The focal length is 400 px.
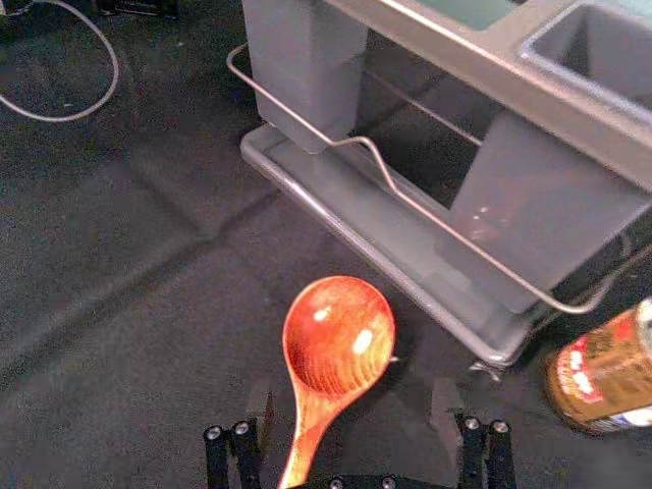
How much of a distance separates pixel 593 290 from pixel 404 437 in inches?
4.76

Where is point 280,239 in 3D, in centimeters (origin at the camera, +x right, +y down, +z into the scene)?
(-3.1, -0.4, 27.6)

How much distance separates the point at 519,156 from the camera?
0.491 ft

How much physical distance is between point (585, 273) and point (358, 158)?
175 millimetres

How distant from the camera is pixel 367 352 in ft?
0.733

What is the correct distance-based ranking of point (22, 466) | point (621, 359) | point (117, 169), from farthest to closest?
1. point (117, 169)
2. point (22, 466)
3. point (621, 359)

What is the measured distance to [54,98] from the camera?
1.096 feet

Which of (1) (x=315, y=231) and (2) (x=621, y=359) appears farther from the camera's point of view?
(1) (x=315, y=231)

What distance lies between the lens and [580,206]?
14.3 cm

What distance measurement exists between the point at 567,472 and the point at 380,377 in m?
0.109

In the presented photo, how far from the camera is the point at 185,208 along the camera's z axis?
28.6 centimetres

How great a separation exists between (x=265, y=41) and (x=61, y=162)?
7.61 inches

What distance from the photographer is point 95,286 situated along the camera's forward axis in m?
0.254

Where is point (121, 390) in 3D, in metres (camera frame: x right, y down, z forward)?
(-0.114, 0.081, 0.223)

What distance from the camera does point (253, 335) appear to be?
24.4 centimetres

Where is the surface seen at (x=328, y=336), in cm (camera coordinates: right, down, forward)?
(0.2, 5.2, 22.9)

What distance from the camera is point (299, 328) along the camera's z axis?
22.5 centimetres

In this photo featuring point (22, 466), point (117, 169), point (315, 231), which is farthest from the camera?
point (117, 169)

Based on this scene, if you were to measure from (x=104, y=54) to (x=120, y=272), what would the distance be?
226 mm

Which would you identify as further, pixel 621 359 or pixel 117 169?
pixel 117 169

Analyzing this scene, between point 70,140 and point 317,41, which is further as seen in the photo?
point 70,140

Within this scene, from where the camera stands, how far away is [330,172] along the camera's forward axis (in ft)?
0.968

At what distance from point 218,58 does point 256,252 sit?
20.9 centimetres
